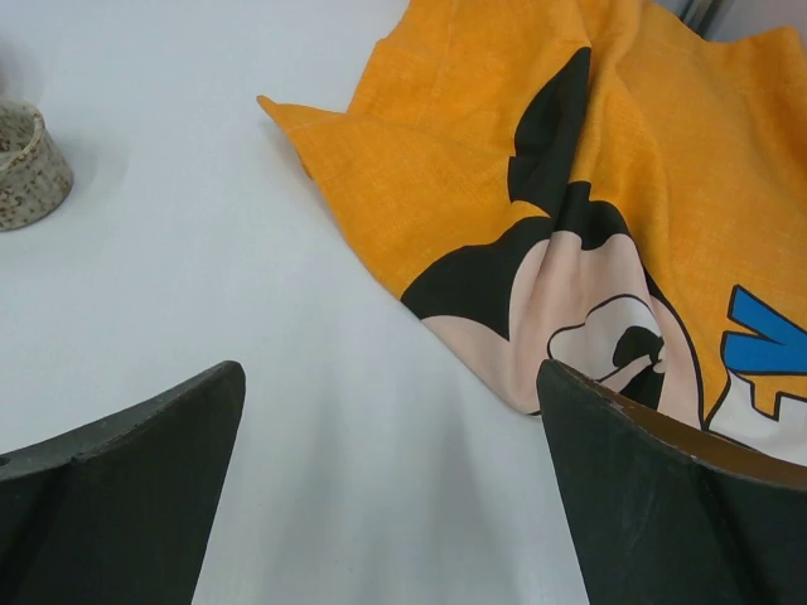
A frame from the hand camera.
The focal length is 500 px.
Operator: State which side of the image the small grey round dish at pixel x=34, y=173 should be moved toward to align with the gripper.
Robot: Right
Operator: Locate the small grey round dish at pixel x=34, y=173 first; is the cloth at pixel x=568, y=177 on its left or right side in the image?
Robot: Right
